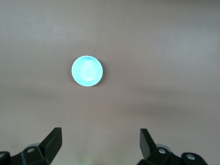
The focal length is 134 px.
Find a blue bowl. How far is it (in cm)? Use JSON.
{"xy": [86, 70], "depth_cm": 55.4}
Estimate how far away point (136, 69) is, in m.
0.556
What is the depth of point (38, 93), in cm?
57.4
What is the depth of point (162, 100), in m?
0.588
